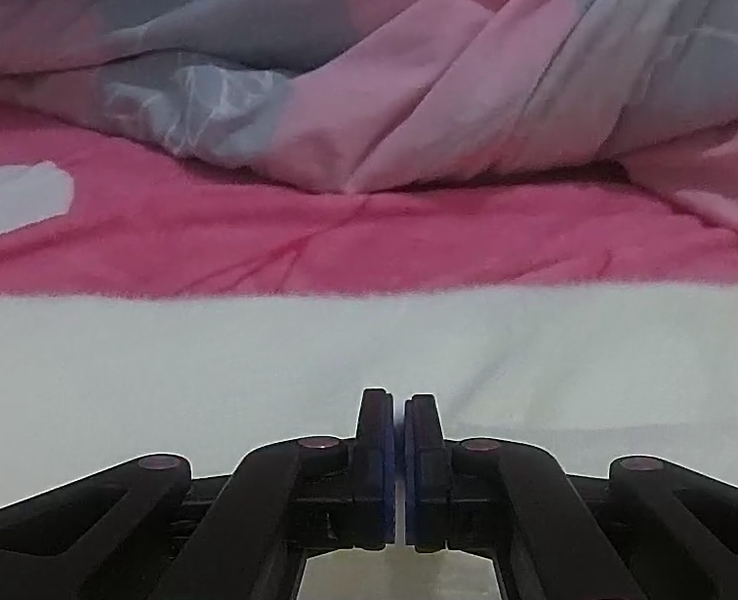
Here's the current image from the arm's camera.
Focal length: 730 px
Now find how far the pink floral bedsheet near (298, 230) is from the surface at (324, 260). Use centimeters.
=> It comes to 2.3 cm.
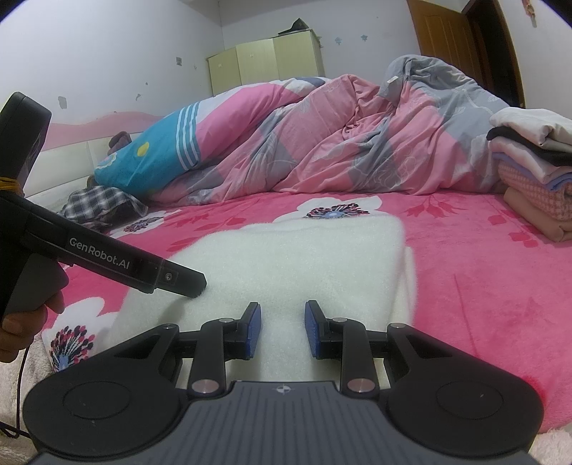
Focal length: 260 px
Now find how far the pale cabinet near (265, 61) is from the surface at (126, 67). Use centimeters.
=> It comes to 120.8 cm.
